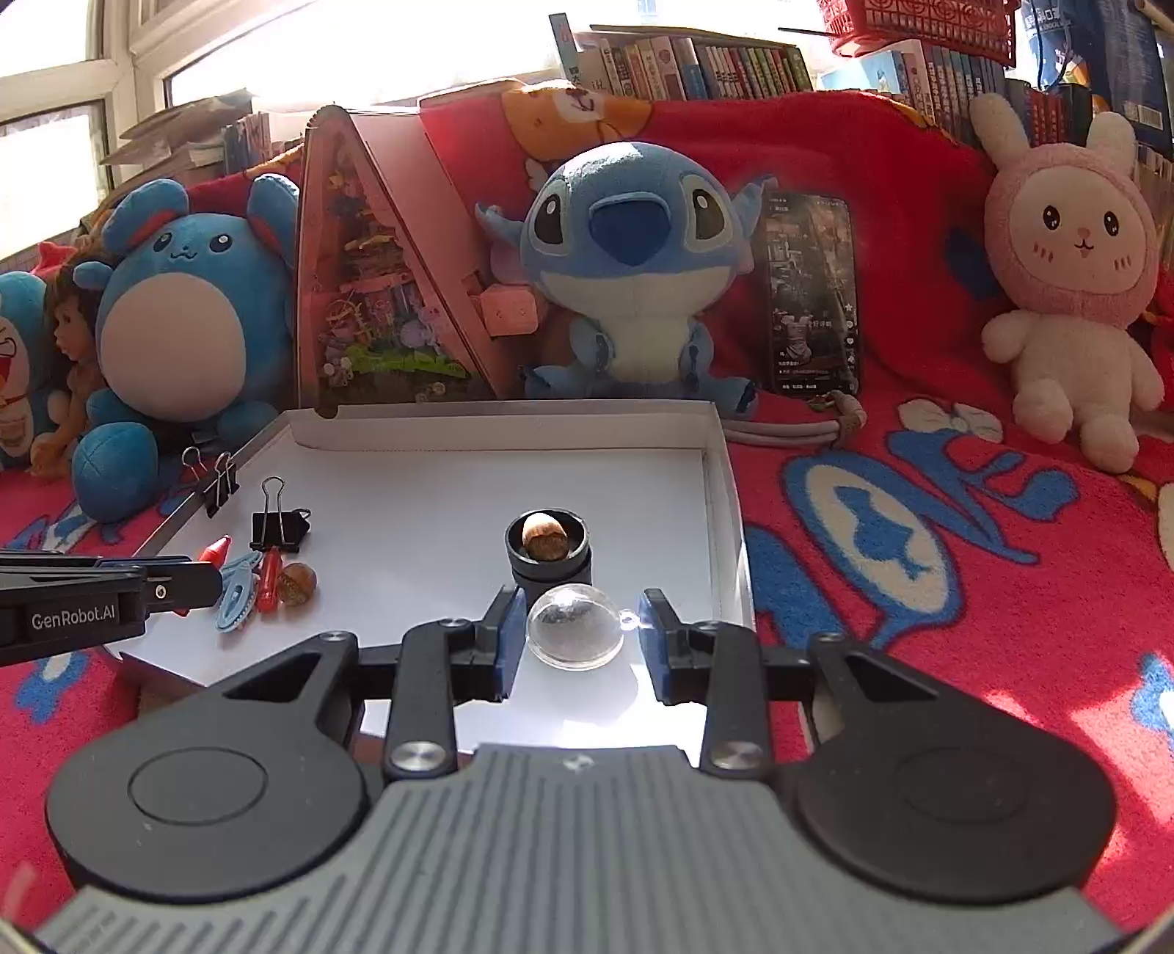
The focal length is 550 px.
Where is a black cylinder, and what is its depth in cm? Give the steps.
Pixel: (564, 568)
Endpoints: (511, 568), (587, 535)
Apparent span = √((587 − 511)² + (568 − 535)²) = 83 px
Real span ≈ 3.5 cm
Distance = focal length × real span ÷ apparent span = 550 × 3.5 ÷ 83 = 23.2 cm
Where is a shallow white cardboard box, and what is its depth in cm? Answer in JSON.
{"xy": [413, 494], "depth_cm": 31.1}
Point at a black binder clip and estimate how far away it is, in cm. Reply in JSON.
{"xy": [279, 528], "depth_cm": 26.9}
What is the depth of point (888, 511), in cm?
26.2
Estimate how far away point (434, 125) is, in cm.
38.2
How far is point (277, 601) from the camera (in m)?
0.23
